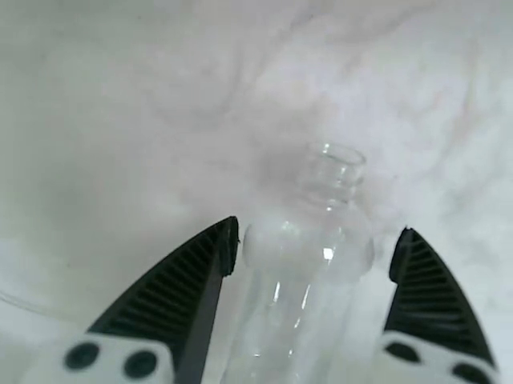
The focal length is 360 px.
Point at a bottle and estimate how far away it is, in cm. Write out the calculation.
Pixel: (319, 220)
Edges: (243, 258), (361, 276)
Span in pixels = √((361 - 243)² + (276 - 258)²) = 119 px
Actual span ≈ 4.8 cm
Distance = focal length · actual span / span in pixels = 360 · 4.8 / 119 = 14.5 cm
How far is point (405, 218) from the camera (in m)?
0.136
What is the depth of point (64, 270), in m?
0.152
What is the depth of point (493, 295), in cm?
14.6
